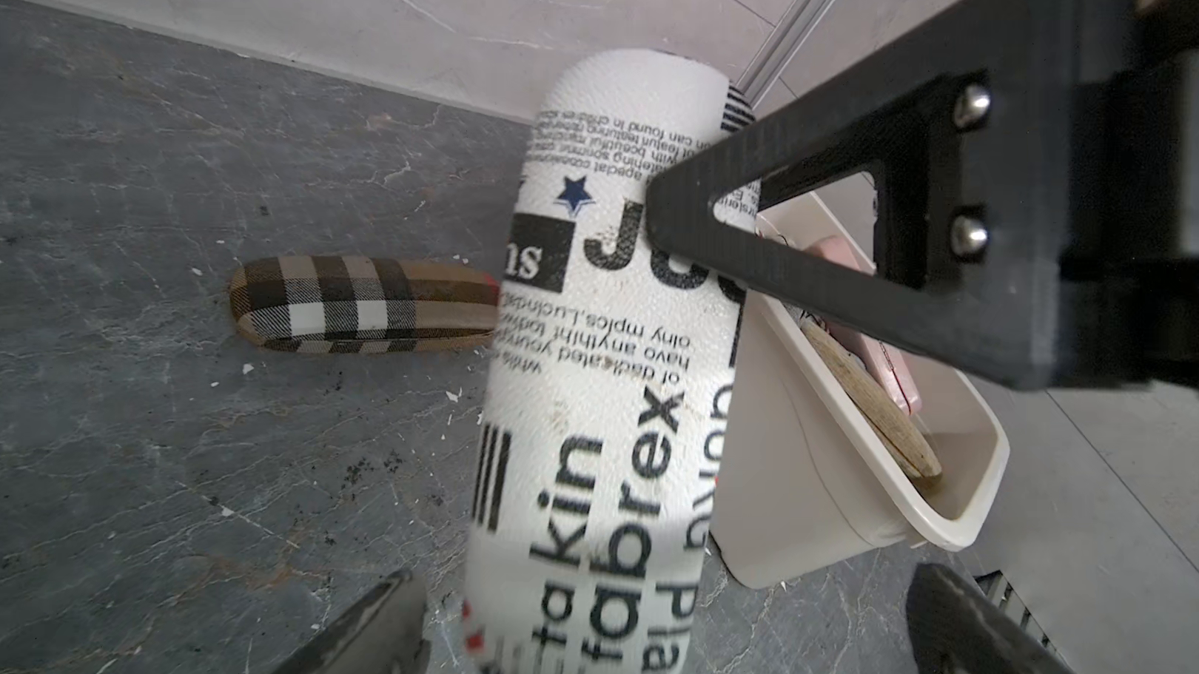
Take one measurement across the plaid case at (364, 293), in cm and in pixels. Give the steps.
Actual size ~ 5.9 cm
Edge pixels: (364, 257), (364, 353)
Size in pixels = 353 - 257 = 96 px
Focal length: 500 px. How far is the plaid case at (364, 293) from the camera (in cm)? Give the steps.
Distance from the camera = focal length * actual size / size in pixels = 500 * 5.9 / 96 = 30.7 cm
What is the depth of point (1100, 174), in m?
0.081
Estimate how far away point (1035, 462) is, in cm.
60.6
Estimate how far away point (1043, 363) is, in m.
0.081
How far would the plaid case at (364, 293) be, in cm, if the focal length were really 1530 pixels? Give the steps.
Distance from the camera = focal length * actual size / size in pixels = 1530 * 5.9 / 96 = 94.0 cm
